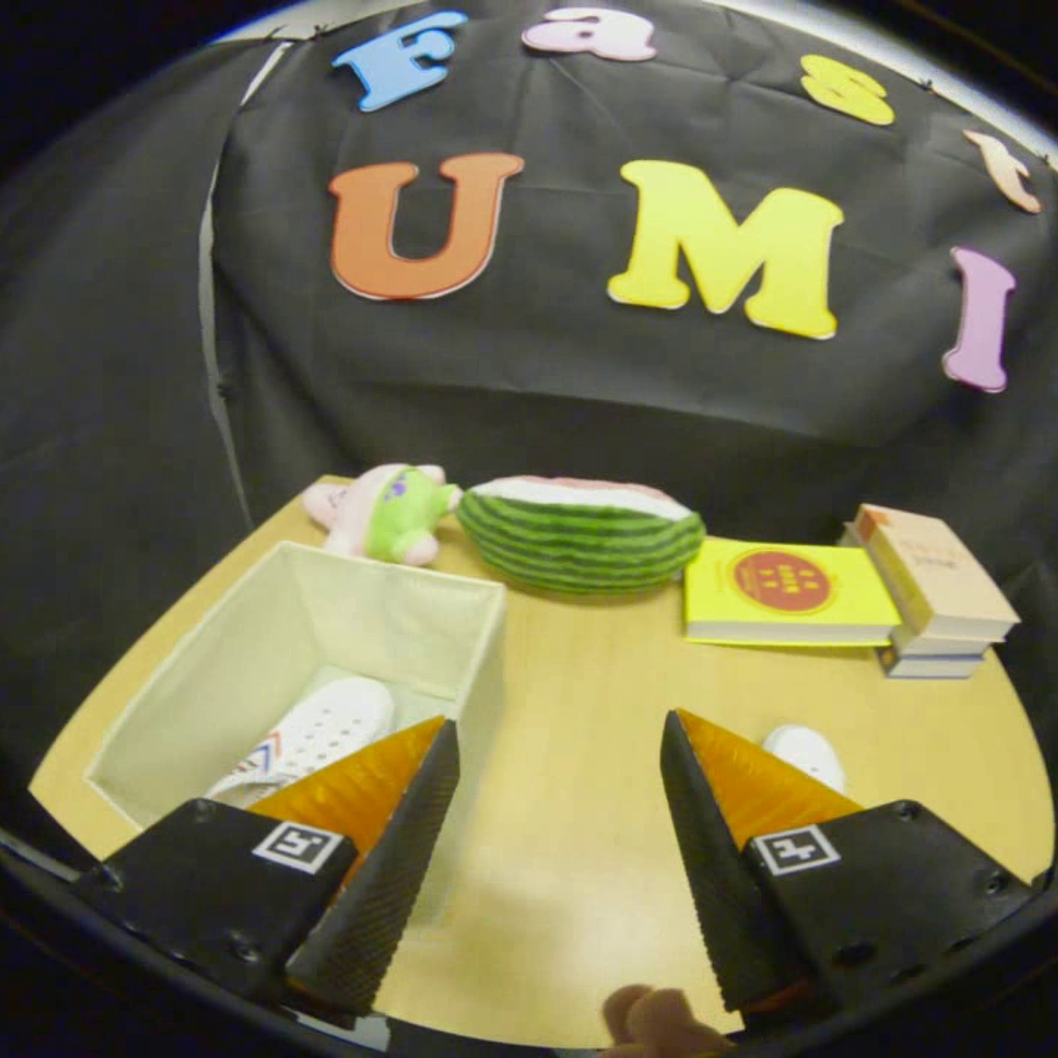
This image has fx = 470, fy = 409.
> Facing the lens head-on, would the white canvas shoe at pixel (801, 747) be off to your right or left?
left
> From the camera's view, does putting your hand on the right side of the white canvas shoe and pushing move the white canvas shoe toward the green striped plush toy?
yes
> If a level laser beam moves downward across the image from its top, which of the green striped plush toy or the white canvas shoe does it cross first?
the green striped plush toy
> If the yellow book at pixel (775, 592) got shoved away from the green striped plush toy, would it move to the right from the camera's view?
yes
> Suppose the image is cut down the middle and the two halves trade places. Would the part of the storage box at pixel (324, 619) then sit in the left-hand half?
no
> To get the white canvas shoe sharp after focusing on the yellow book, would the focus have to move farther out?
no
